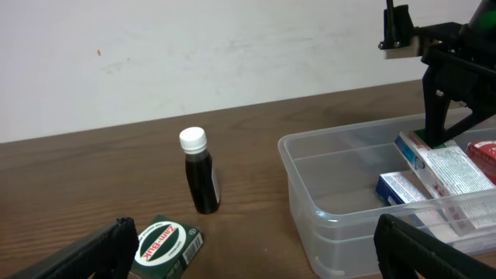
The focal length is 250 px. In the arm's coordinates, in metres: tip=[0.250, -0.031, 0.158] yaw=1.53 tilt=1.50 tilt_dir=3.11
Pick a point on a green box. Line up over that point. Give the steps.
Green box: at (171, 240)
Going straight down, the gripper lands: below the picture
Error right in the picture ~ -0.096 m
Error up in the picture ~ 0.112 m
Picture right, in the arm's axes = (cos(yaw), sin(yaw)) = (cos(1.53), sin(1.53)) = (0.041, 0.999)
Picture up, in the arm's axes = (-sin(yaw), cos(yaw)) = (-0.999, 0.041)
Move = error right * picture right + error up * picture up = -0.096 * (0.041, 0.999) + 0.112 * (-0.999, 0.041) = (-0.116, -0.091) m
Target = tip + move = (0.250, -0.031) + (-0.116, -0.091) = (0.134, -0.122) m
Distance to move = sqrt((-0.116)**2 + (-0.091)**2) = 0.147 m
Lined up before moving (within 0.02 m)? 0.147 >= 0.02, so no
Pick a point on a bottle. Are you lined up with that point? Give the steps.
Bottle: at (200, 171)
Going straight down, the gripper lands: below the picture
Error right in the picture ~ -0.067 m
Error up in the picture ~ 0.173 m
Picture right, in the arm's axes = (cos(yaw), sin(yaw)) = (cos(1.53), sin(1.53)) = (0.041, 0.999)
Picture up, in the arm's axes = (-sin(yaw), cos(yaw)) = (-0.999, 0.041)
Move = error right * picture right + error up * picture up = -0.067 * (0.041, 0.999) + 0.173 * (-0.999, 0.041) = (-0.176, -0.060) m
Target = tip + move = (0.250, -0.031) + (-0.176, -0.060) = (0.074, -0.091) m
Distance to move = sqrt((-0.176)**2 + (-0.060)**2) = 0.186 m
Lined up (within 0.02 m)? 0.186 >= 0.02, so no
